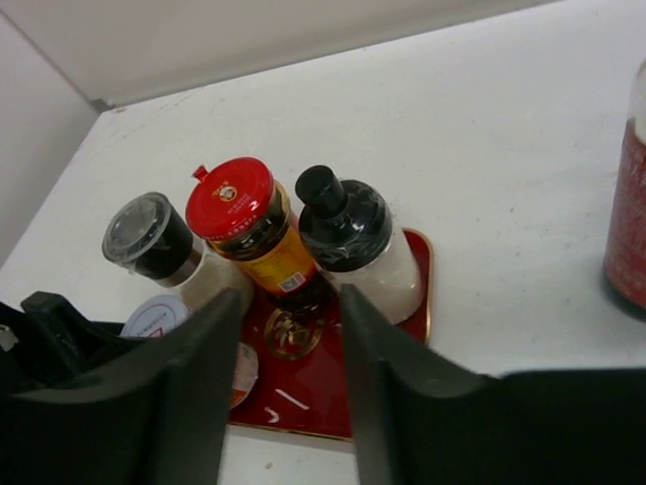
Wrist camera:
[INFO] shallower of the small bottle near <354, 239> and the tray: small bottle
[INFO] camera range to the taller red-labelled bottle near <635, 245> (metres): 0.22
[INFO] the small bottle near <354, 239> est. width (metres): 0.05
